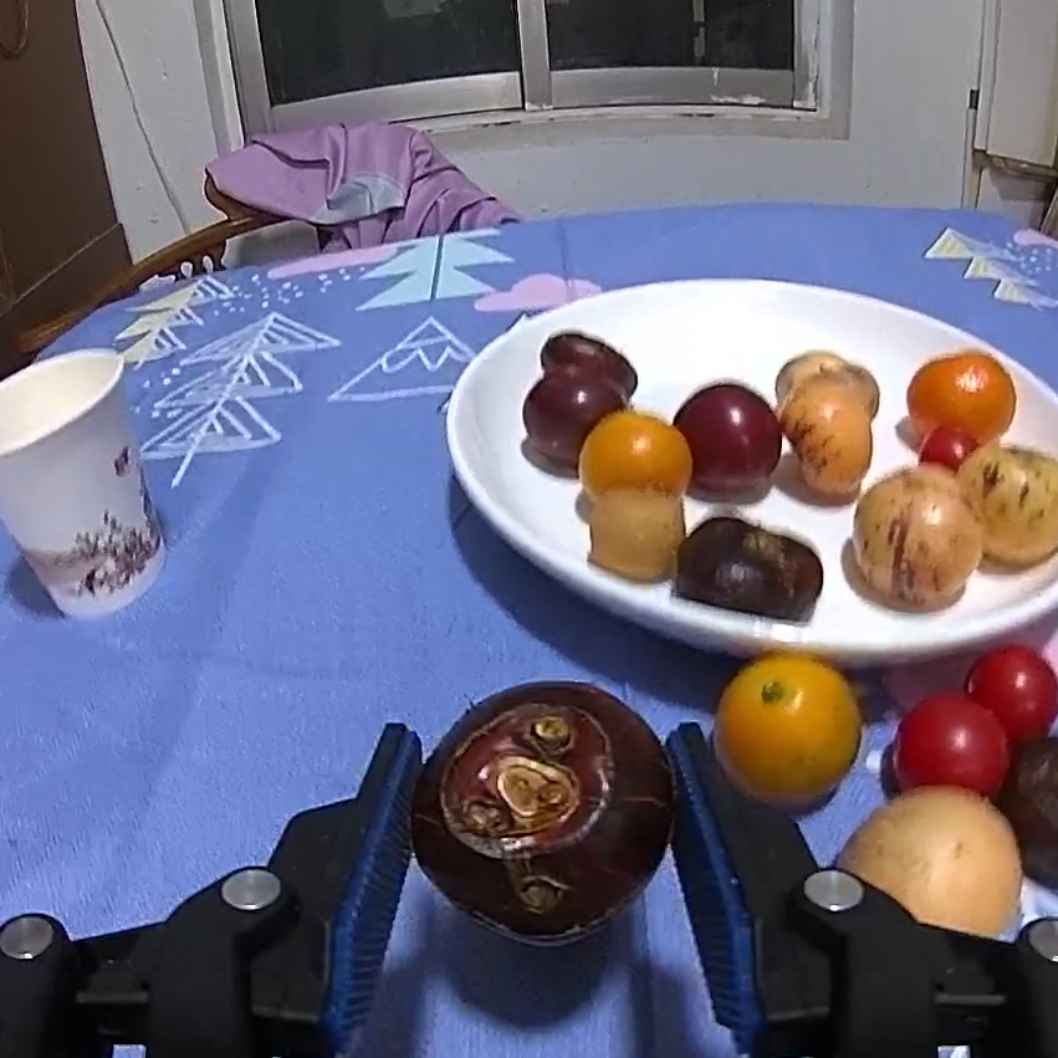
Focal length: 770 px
Q: Could you figure out which of the paper cup at pixel column 50, row 443 and the dark chestnut at pixel column 547, row 796 is farther away?
A: the paper cup
Q: Which is farther from the spot the photo was taken from, the tomato at pixel column 1017, row 684 or the plate?
A: the plate
Q: Would you mind estimating how wide the dark chestnut at pixel column 547, row 796 is? Measure in inches.
A: 1.5 in
